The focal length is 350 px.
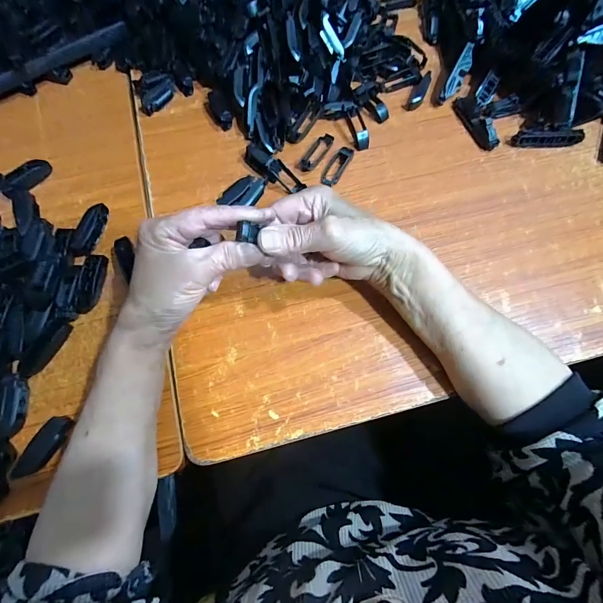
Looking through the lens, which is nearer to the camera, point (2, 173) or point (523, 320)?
point (523, 320)

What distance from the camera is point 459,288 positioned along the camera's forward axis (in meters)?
0.29

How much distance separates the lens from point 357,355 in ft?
1.09

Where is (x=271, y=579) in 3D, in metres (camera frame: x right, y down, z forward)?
(-0.022, 0.203, 0.255)

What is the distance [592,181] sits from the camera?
0.40 metres

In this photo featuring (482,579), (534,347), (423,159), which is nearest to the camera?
(482,579)

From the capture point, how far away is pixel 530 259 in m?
0.37

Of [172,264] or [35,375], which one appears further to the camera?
[35,375]

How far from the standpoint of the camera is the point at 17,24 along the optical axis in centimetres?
41.3

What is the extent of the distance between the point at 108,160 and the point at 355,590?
1.554 feet

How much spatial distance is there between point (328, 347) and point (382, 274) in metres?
0.09

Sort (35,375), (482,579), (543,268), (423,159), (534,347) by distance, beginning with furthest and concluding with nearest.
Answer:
(423,159) → (543,268) → (35,375) → (534,347) → (482,579)

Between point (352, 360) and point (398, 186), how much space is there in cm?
20.6

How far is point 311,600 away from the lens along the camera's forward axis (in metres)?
0.22

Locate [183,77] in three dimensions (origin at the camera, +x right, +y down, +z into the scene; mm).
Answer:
(-143, -272, 425)

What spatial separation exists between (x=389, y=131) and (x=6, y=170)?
44.3 cm

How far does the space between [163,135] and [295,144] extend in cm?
15.7

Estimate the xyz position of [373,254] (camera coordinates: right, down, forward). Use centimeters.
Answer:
(5.8, -3.8, 28.1)

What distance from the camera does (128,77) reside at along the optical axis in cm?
44.6

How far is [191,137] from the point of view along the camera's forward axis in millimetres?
413

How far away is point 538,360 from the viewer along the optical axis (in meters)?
0.28

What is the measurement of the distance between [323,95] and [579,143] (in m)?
0.31

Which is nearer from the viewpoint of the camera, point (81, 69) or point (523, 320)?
point (523, 320)
